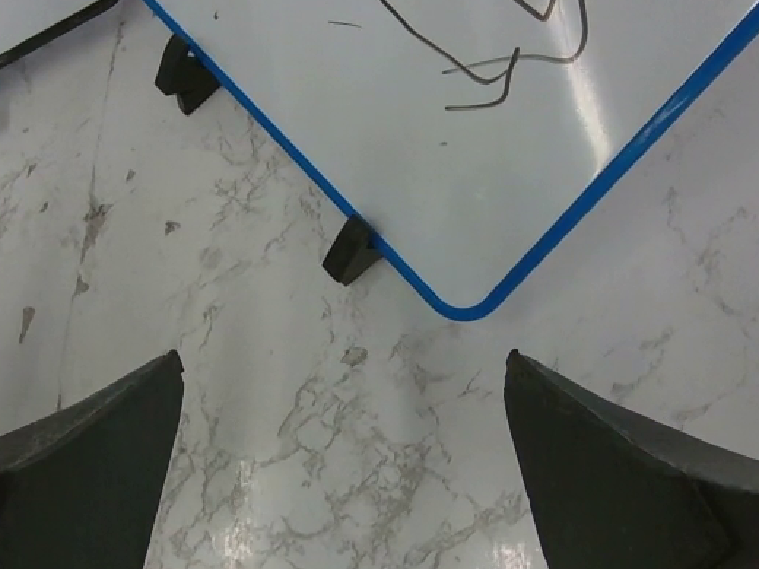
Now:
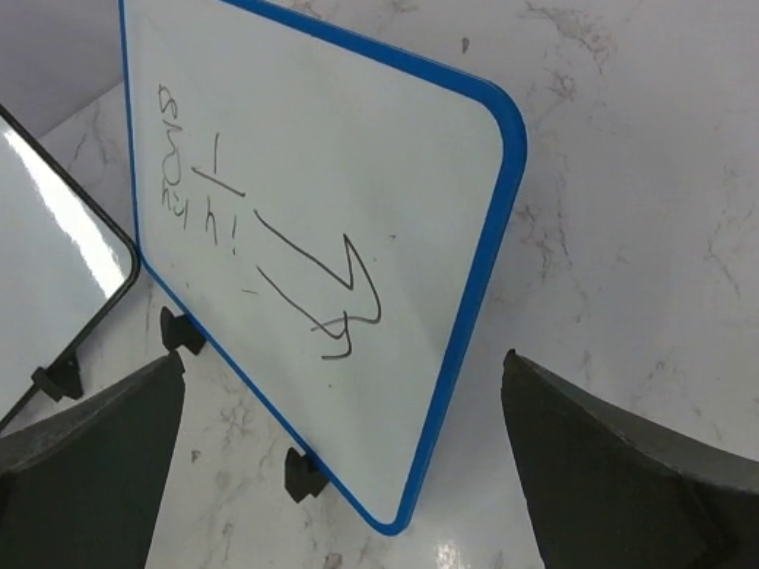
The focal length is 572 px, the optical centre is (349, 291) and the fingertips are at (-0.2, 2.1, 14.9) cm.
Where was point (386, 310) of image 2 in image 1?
[594, 47]
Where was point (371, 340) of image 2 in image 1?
[548, 85]
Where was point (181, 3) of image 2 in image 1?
out of view
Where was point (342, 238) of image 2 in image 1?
out of view
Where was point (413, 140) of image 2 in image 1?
out of view
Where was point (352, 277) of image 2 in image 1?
[553, 4]
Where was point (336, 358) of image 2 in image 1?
[472, 108]
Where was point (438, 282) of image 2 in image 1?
[704, 9]
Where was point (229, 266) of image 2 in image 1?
out of view
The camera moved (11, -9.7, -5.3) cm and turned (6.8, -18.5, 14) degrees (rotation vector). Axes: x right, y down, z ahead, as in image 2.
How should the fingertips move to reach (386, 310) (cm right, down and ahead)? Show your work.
Match in image 1: (594, 47)
Lens distortion: small
With the camera's turn undone = (594, 47) rotated by (-6.8, 18.5, -14) degrees = (758, 2)
Parallax in x = 758 - 386 = 372 px
Pixels from centre = 758 - 349 = 409 px
Depth = (focal length * move right - pixels from centre * move ahead) / parallax = (572 * 11 - 409 * (-5.3)) / 372 = (6292 - (-2167.7)) / 372 = 8459.7 / 372 = 22.7 cm
Right of the camera = (x - centre x) * depth / focal length = (386 - 349) * 22.7 / 572 = 1.5 cm
Down from the camera = (y - centre y) * depth / focal length = (310 - 291) * 22.7 / 572 = 0.8 cm
From the fingertips = (right, down, depth) - fingertips = (1.5, 0.8, 22.7) - (-0.2, 2.1, 14.9) = (1.7, -1.3, 7.8) cm
Between the fingers? no
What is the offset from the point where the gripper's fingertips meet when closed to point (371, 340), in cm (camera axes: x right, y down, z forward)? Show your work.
Match in image 1: (548, 85)
Lens distortion: small
With the camera's turn undone = (548, 85) rotated by (-6.8, 18.5, -14) degrees = (713, 61)
Parallax in x = 713 - 371 = 342 px
Pixels from centre = 713 - 349 = 364 px
Depth = (focal length * move right - pixels from centre * move ahead) / parallax = (572 * 11 - 364 * (-5.3)) / 342 = (6292 - (-1929.2)) / 342 = 8221.2 / 342 = 24.0 cm
Right of the camera = (x - centre x) * depth / focal length = (371 - 349) * 24.0 / 572 = 0.9 cm
Down from the camera = (y - centre y) * depth / focal length = (340 - 291) * 24.0 / 572 = 2.1 cm
From the fingertips = (right, down, depth) - fingertips = (0.9, 2.1, 24.0) - (-0.2, 2.1, 14.9) = (1.1, 0.0, 9.1) cm
Between the fingers? no
